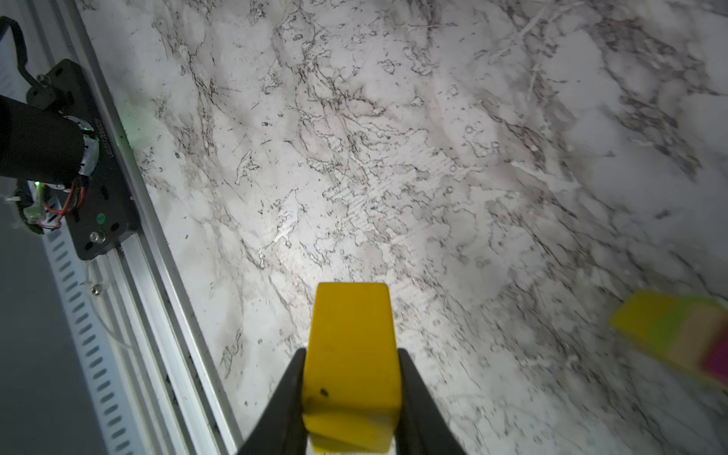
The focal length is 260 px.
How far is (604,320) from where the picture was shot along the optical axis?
0.173 meters

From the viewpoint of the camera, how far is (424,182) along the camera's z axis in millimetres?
203

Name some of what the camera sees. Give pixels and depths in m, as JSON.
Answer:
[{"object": "yellow wedge", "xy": [351, 346], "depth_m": 0.087}]

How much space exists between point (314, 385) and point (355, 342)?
18 millimetres

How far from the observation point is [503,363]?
183 mm

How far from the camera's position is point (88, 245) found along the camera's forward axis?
0.829 feet

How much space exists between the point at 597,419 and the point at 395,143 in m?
0.228

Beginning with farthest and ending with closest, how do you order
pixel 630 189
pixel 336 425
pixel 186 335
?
pixel 186 335 > pixel 630 189 > pixel 336 425

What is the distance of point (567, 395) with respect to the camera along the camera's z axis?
175mm

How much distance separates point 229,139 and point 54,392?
0.976ft

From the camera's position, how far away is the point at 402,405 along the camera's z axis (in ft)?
0.235

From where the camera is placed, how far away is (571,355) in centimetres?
17.6

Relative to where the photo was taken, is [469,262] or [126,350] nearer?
[469,262]

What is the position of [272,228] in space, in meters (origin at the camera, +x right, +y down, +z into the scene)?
(-0.072, 0.008, 0.225)

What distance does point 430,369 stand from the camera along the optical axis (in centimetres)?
19.2

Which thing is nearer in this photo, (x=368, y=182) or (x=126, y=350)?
(x=368, y=182)

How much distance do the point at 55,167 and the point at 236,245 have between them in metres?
0.183

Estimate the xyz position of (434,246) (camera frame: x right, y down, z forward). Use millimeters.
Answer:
(63, 20, 198)
